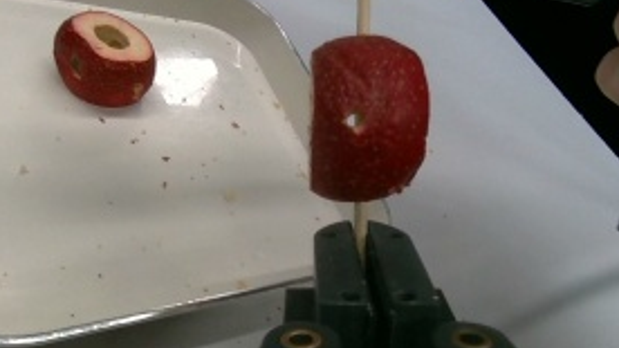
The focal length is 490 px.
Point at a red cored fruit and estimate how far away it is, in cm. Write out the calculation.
Pixel: (104, 52)
Opposite edges: (54, 59), (155, 59)
Apparent size = 155 - 54 = 101 px
Real size ≈ 3.1 cm
Distance = focal length · real size / apparent size = 490 · 3.1 / 101 = 15.0 cm
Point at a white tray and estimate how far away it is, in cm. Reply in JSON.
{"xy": [90, 218], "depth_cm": 14.1}
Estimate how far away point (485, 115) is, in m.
0.326
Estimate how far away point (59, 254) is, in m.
0.130
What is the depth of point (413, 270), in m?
0.084
